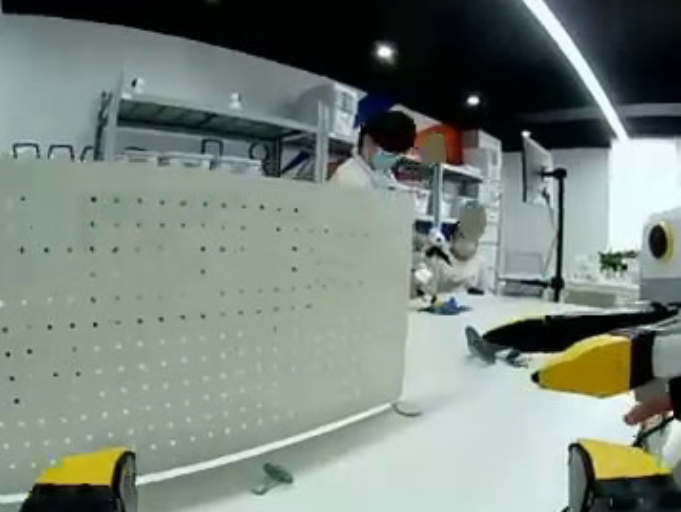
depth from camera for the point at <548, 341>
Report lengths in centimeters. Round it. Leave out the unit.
25

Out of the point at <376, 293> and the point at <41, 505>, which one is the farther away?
point at <376, 293>

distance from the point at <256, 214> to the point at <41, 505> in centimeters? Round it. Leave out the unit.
45

